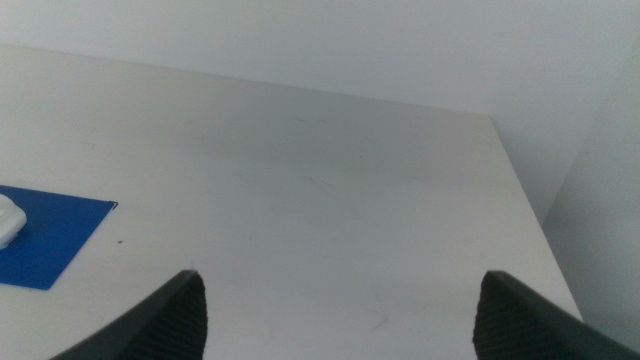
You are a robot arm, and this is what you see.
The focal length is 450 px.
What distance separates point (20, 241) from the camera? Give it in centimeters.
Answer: About 34.2 cm.
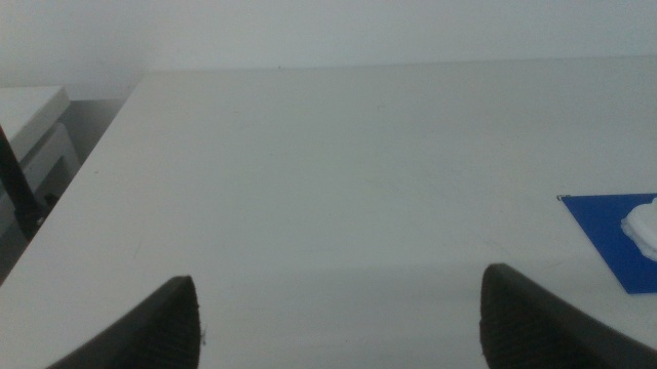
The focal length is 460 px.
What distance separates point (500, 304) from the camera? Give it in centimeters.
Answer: About 10.7 cm.
